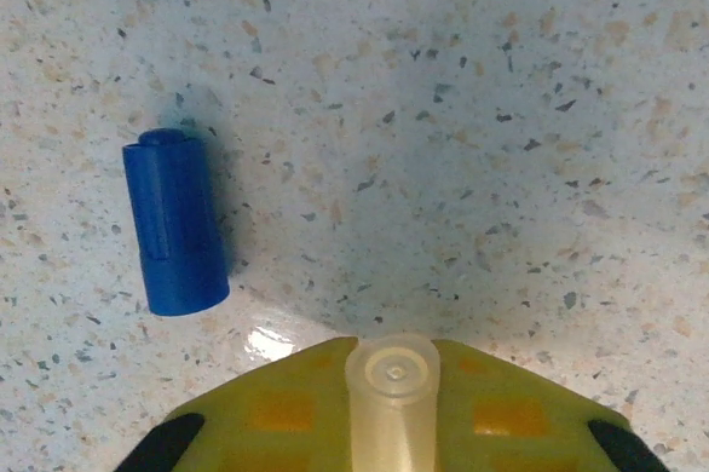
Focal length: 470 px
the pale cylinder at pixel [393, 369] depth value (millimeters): 82
